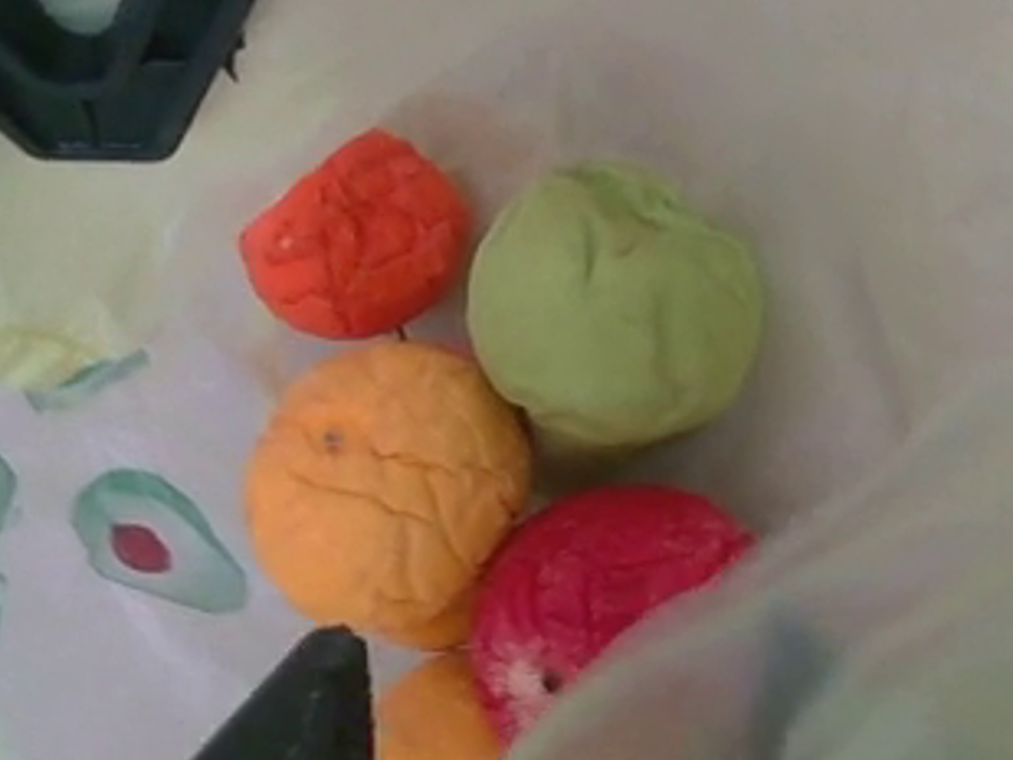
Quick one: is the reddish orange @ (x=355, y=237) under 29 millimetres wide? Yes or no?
No.
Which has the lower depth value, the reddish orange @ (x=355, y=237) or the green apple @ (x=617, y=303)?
The green apple.
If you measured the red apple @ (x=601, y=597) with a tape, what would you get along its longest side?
61 millimetres.
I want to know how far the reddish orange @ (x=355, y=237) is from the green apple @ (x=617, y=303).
96 millimetres.
